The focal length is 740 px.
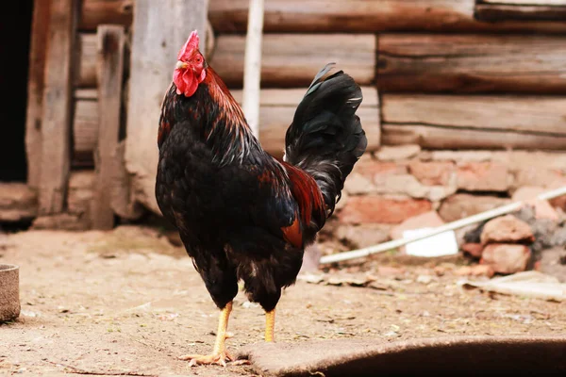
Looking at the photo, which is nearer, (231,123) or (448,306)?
(231,123)

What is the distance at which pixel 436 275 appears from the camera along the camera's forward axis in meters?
6.88

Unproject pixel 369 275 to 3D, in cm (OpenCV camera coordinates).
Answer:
(76, 77, 652)

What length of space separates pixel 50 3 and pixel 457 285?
5122 millimetres

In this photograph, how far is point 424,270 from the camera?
705 cm

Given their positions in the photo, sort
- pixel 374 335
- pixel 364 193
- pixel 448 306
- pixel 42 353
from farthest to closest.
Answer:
pixel 364 193
pixel 448 306
pixel 374 335
pixel 42 353

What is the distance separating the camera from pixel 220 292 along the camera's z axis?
3801mm

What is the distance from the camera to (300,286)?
593cm

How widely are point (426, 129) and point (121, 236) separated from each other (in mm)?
3319

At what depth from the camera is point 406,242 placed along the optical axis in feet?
22.6

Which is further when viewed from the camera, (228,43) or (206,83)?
(228,43)

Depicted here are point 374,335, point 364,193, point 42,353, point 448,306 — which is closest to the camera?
point 42,353

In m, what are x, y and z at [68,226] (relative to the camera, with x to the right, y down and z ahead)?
(-2.28, 0.41, 7.88)

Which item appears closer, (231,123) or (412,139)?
(231,123)

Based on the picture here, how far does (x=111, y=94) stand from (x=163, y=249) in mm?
1740

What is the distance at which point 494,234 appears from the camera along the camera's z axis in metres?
6.83

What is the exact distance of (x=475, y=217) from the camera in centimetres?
697

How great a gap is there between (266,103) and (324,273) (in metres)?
1.99

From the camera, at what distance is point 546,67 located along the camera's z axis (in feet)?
25.0

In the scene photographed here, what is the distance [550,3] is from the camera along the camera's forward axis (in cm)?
745

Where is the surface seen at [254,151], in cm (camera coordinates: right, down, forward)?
(-14, -19, 372)

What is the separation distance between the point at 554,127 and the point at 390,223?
78.4 inches

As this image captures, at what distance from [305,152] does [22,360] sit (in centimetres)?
218
